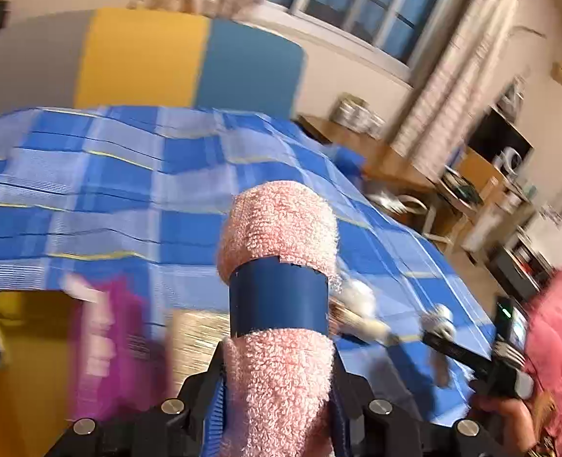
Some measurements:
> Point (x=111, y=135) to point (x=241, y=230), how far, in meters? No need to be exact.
Roughly 0.65 meters.
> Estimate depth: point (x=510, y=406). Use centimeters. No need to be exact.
Roughly 21 centimeters.
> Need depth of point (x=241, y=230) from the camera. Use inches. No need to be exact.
Roughly 5 inches.
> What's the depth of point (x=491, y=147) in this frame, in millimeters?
Roughly 2000 millimeters.
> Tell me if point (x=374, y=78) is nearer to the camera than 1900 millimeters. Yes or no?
Yes.
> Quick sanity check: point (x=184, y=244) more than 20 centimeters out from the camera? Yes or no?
Yes.
